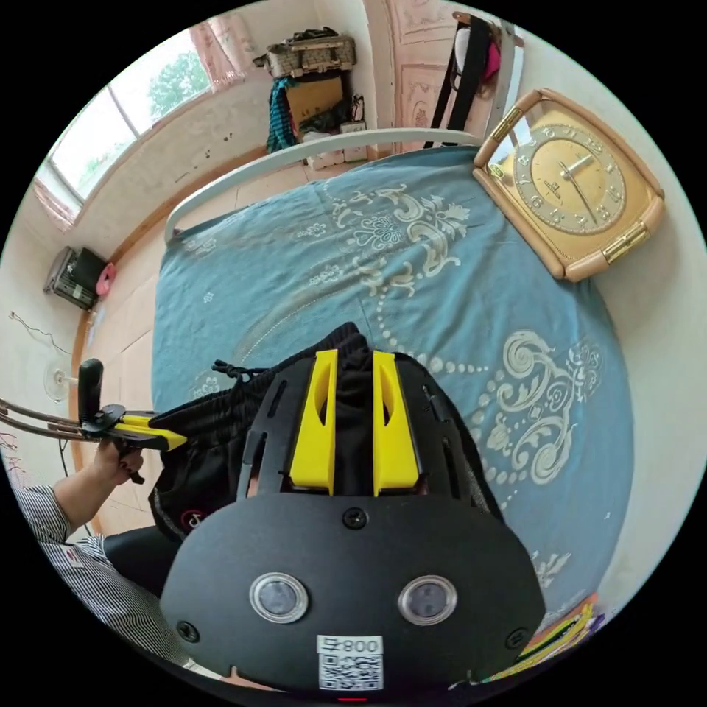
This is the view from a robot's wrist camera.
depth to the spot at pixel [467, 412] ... 23 cm
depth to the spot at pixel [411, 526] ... 4 cm
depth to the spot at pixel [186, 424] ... 21 cm
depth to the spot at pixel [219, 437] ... 22 cm
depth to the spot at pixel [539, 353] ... 24 cm
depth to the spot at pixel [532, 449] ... 21 cm
